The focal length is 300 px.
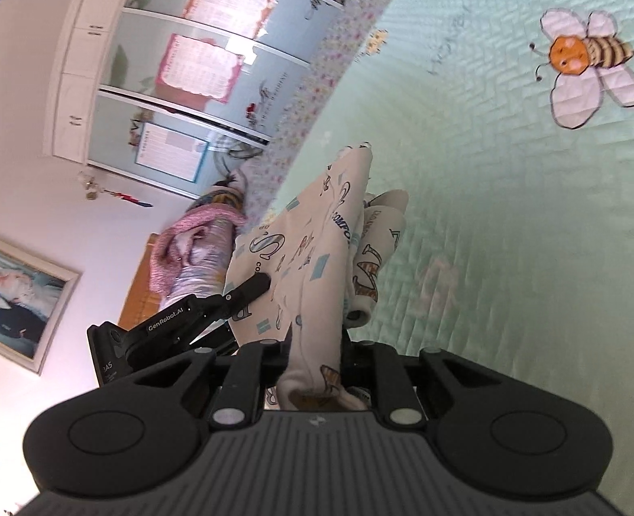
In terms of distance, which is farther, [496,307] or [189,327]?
[189,327]

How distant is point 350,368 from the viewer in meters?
0.090

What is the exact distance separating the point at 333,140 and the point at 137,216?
1984 mm

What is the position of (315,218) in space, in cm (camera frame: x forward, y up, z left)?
(18.1, 2.3, 0.1)

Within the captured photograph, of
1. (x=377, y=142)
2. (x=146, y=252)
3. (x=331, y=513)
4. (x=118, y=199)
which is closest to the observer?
(x=331, y=513)

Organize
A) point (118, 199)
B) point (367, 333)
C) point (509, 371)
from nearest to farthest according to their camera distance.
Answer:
1. point (509, 371)
2. point (367, 333)
3. point (118, 199)

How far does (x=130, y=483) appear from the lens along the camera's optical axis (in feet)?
0.107

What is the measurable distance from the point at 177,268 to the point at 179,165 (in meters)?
1.534

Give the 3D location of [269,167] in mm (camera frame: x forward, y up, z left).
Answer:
(1186, 368, 193)

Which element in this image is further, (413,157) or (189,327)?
(413,157)

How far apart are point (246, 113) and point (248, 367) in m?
2.388

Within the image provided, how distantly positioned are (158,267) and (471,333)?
1161mm

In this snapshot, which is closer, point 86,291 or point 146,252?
point 86,291

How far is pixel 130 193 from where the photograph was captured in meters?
2.123

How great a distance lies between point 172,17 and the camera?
4.825 ft

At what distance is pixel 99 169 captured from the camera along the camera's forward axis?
2.109 m

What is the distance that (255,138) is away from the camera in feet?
7.428

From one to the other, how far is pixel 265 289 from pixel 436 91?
308mm

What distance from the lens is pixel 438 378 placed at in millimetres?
72

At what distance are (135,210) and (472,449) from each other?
8.142 ft

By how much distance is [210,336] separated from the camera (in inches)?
11.50

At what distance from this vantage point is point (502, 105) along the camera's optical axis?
0.214m

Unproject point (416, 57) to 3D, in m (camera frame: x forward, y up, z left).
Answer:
(0.374, 0.311, -0.153)
